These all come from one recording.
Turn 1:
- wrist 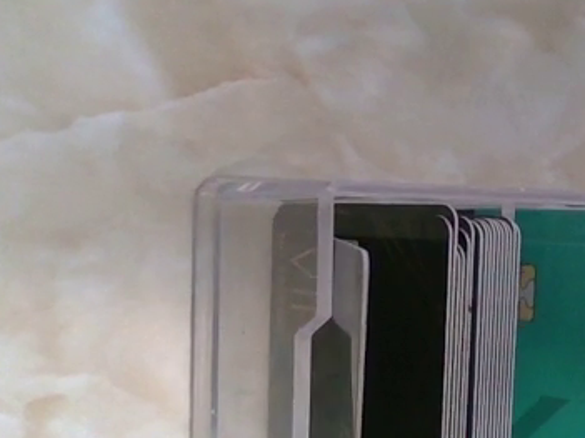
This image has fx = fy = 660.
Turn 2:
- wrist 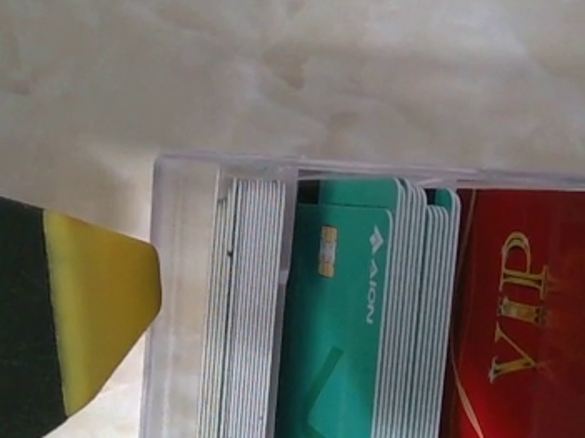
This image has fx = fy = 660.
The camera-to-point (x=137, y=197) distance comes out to 0.20 m.
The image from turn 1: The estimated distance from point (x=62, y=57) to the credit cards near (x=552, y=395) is 0.12 m.
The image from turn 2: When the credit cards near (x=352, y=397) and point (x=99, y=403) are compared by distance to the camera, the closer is the credit cards near (x=352, y=397).
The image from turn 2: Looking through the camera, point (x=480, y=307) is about 0.13 m away.
